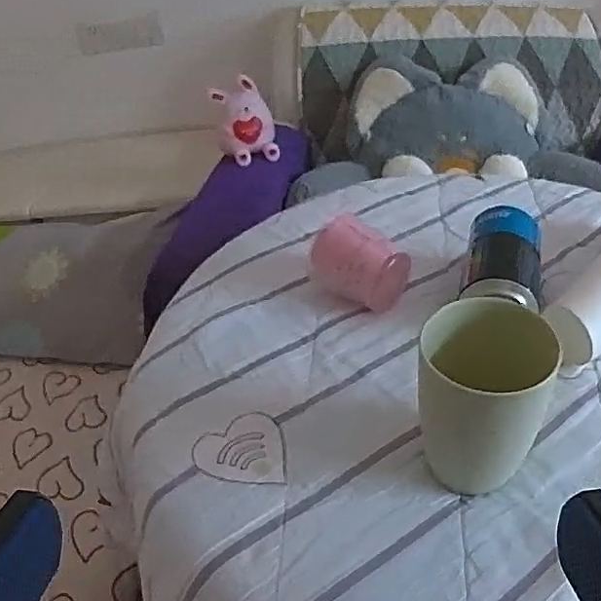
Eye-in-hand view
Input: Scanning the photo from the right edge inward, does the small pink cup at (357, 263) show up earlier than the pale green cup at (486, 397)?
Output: no
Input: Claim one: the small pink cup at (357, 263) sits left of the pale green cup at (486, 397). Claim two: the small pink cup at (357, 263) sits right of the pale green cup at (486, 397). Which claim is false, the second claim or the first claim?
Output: the second claim
